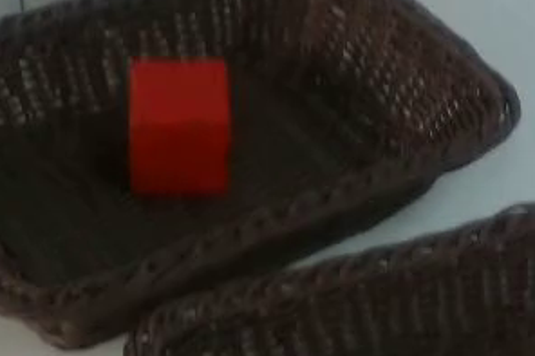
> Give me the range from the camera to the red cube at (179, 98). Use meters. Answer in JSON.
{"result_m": 0.54}
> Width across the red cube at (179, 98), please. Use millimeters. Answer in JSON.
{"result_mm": 47}
